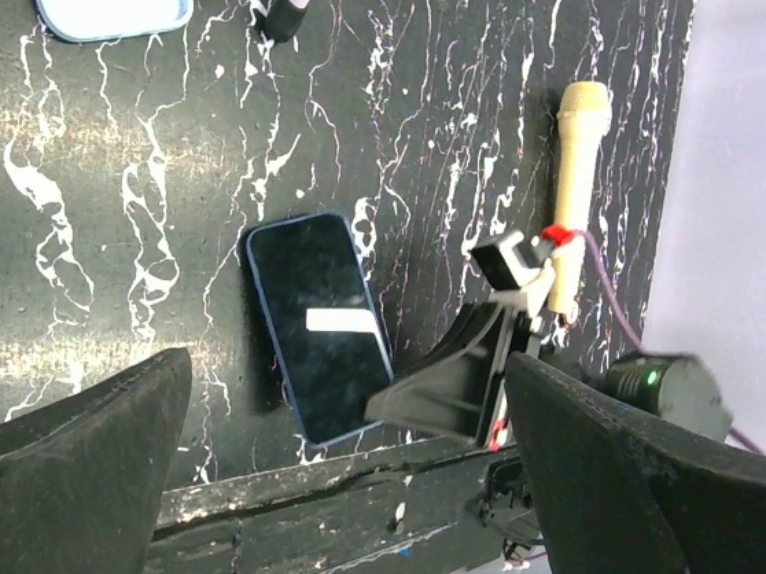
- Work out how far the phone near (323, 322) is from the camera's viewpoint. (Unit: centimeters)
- about 35.3 centimeters
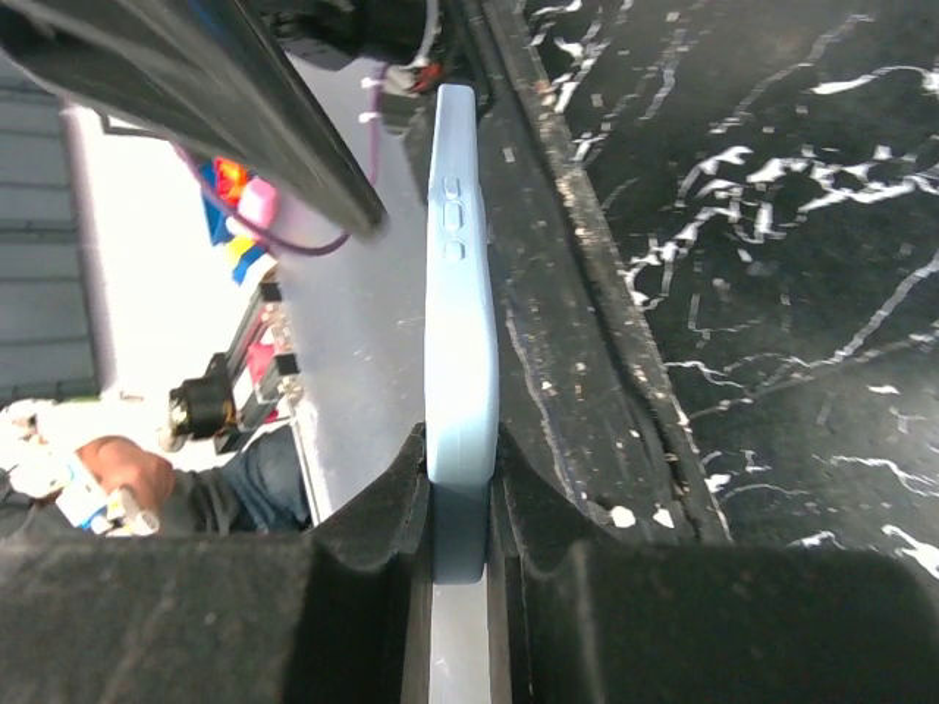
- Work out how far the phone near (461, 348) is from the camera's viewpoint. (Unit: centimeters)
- about 10.1 centimeters
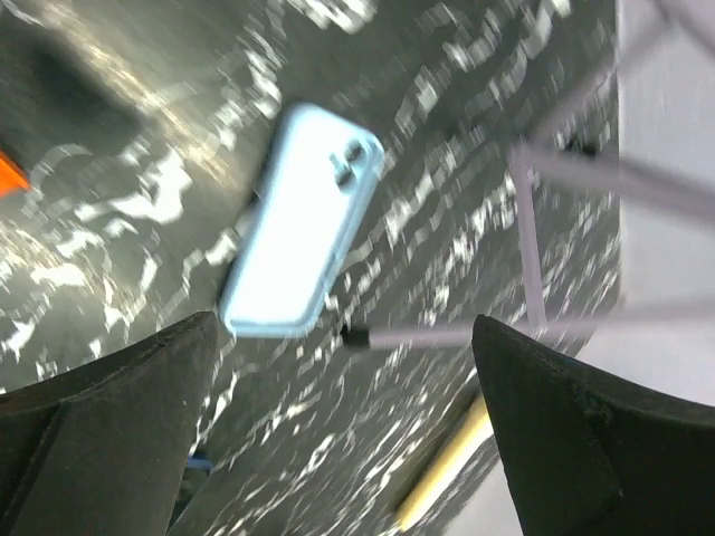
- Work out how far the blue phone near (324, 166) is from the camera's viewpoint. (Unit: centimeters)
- about 28.2 centimeters
